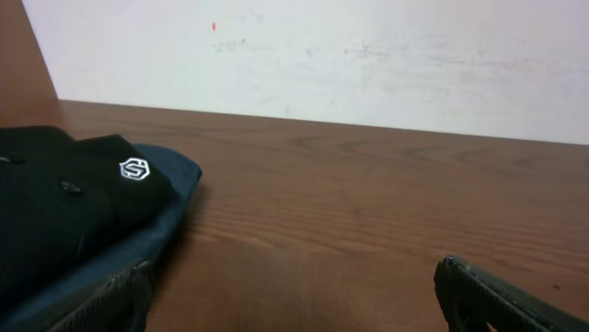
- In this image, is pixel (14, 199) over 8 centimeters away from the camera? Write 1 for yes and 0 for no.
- 1
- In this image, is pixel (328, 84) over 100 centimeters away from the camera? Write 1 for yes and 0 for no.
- 0
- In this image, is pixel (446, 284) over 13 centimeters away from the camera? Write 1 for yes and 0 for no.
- 0
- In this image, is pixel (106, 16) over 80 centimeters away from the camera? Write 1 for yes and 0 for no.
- 0
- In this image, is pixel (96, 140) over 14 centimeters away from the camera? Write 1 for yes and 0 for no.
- 1
